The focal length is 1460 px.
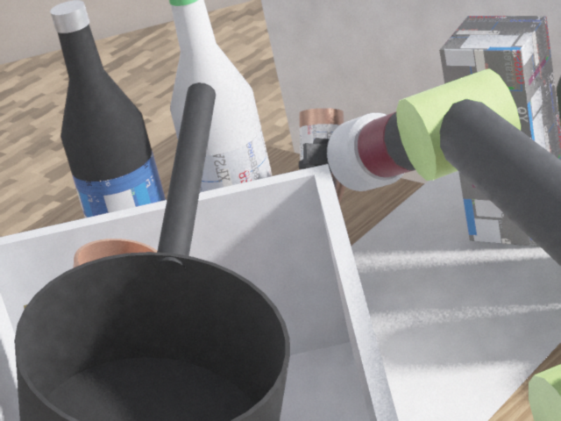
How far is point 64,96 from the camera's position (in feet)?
11.473

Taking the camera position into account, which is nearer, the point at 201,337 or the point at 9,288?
the point at 201,337

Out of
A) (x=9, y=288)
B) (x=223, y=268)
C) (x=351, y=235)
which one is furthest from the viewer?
(x=351, y=235)

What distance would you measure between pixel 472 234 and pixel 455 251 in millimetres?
23

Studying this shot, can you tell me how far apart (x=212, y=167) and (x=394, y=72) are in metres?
0.449

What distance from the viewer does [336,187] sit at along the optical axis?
4.438 feet

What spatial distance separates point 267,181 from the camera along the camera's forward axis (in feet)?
3.908

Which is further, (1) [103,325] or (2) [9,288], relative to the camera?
(2) [9,288]

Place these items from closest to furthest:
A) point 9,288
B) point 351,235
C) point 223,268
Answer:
point 223,268 → point 9,288 → point 351,235

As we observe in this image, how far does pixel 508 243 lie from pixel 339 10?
1.509 ft

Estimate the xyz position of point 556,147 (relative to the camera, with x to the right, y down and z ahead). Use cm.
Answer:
(25.3, -5.8, 134.3)

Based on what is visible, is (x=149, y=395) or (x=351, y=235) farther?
(x=351, y=235)

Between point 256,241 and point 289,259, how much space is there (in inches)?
1.31

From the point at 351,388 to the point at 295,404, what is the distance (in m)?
0.047

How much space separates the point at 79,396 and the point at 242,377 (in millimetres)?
111

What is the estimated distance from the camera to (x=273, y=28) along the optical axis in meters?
1.799

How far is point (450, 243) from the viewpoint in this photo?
1.377 m

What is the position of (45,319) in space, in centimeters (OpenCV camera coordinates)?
(-15.2, 7.0, 94.4)

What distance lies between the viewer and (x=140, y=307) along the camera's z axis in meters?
0.994

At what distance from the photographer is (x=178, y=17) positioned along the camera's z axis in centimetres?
126.3

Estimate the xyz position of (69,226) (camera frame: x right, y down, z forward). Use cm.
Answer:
(-17.2, 1.3, 119.1)

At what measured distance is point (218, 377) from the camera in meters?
1.012

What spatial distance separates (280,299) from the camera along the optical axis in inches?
48.73
